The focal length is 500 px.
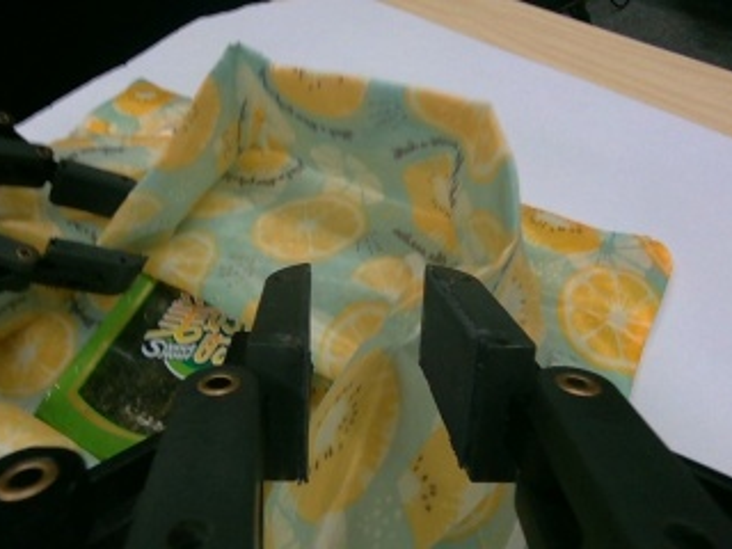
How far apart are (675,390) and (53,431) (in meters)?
0.251

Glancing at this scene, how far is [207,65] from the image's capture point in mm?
365

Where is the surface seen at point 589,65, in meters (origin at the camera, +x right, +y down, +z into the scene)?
(0.156, -0.148, 0.363)

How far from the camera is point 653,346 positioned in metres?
0.223

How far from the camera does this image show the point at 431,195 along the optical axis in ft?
0.713

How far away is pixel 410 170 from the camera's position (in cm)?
21.7

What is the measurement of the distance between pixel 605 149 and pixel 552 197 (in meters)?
0.050

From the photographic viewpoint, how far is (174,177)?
22.3cm

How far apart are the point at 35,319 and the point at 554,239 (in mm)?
249

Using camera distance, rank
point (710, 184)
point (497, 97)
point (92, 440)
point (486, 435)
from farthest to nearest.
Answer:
point (497, 97) > point (710, 184) > point (92, 440) > point (486, 435)

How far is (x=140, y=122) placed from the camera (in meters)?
0.309

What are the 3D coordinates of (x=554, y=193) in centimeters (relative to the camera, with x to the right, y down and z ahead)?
(10.0, -4.4, 27.5)

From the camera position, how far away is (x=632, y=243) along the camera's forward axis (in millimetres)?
242

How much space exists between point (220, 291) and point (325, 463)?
4.04 inches

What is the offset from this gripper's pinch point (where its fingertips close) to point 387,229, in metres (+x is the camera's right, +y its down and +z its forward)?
(0.010, -0.026, 0.112)

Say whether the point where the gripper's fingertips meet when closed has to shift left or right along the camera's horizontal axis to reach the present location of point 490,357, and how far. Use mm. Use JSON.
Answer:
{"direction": "right", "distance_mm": 19}

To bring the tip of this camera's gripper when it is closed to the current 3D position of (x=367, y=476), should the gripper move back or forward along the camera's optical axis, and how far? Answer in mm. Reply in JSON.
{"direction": "forward", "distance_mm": 24}

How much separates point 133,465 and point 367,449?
0.259ft

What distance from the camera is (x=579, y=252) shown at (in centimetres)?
23.6

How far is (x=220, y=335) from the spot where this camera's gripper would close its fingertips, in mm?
125

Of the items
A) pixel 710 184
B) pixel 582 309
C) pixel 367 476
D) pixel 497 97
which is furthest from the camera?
pixel 497 97

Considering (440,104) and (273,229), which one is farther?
(273,229)

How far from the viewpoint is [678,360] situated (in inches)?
8.65

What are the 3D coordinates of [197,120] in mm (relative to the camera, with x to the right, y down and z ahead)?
(-76, -70, 219)

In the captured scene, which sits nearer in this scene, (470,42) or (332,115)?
(332,115)

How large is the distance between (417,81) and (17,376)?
0.950 feet
